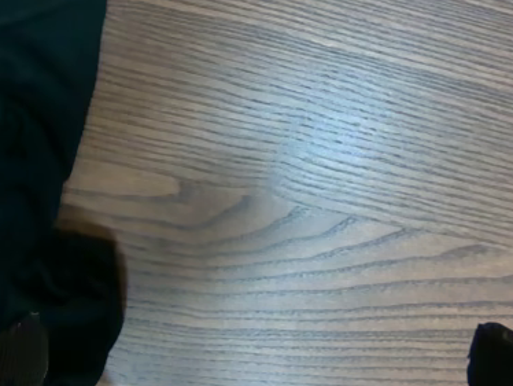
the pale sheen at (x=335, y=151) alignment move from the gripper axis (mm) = right: 42, down: 24
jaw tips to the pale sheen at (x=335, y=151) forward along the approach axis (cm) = 16.4
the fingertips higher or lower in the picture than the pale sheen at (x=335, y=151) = lower
